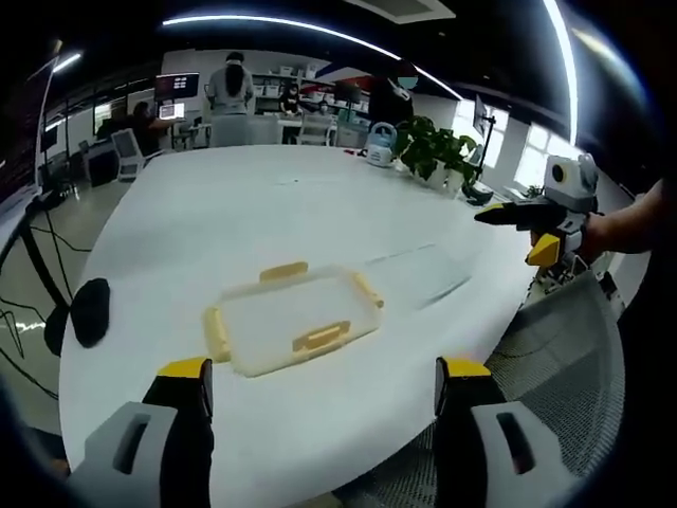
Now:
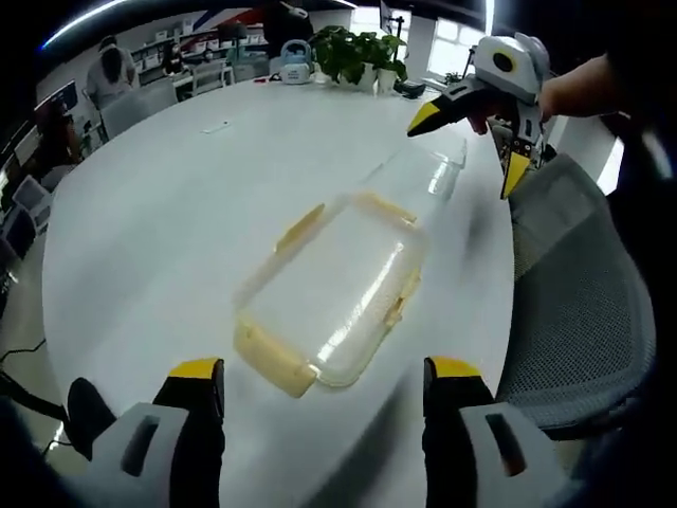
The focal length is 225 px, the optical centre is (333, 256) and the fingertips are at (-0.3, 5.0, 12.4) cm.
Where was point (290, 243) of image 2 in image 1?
[270, 280]
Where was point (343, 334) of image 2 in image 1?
[265, 347]
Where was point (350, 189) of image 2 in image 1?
[347, 265]
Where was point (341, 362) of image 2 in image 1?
[251, 361]
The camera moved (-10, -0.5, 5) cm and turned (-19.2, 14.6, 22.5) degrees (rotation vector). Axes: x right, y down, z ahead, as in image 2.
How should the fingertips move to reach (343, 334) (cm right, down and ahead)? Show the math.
Match in image 1: (265, 347)
Lens distortion: small
Without the rotation = (265, 347) rotated by (19.2, -14.6, -22.5) degrees = (234, 303)
Disparity in x = 234 − 343 = -109 px
Pixels from centre = 234 − 333 = -99 px
Depth = (focal length × move right − pixels from centre × move ahead) ÷ disparity = (225 × (-10) − (-99) × 5) ÷ (-109) = (-2250 − (-495)) ÷ (-109) = -1755 ÷ (-109) = 16.1 cm
Right of the camera ≈ 0.7 cm
Down from the camera ≈ 5.9 cm
From the fingertips = (right, down, depth) − fingertips = (0.7, 5.9, 16.1) − (-0.3, 5.0, 12.4) = (1.0, 0.9, 3.7) cm
If I closed now, would that point be between the fingertips? no
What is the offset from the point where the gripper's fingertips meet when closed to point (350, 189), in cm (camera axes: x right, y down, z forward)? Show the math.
Match in image 1: (347, 265)
Lens distortion: small
Without the rotation = (347, 265) rotated by (19.2, -14.6, -22.5) degrees = (276, 194)
Disparity in x = 276 − 350 = -74 px
Pixels from centre = 276 − 333 = -57 px
Depth = (focal length × move right − pixels from centre × move ahead) ÷ disparity = (225 × (-10) − (-57) × 5) ÷ (-74) = (-2250 − (-285)) ÷ (-74) = -1965 ÷ (-74) = 26.6 cm
Right of the camera ≈ 2.1 cm
Down from the camera ≈ -8.1 cm
From the fingertips = (right, down, depth) − fingertips = (2.1, -8.1, 26.6) − (-0.3, 5.0, 12.4) = (2.4, -13.1, 14.2) cm
If I closed now, would that point be between the fingertips? no
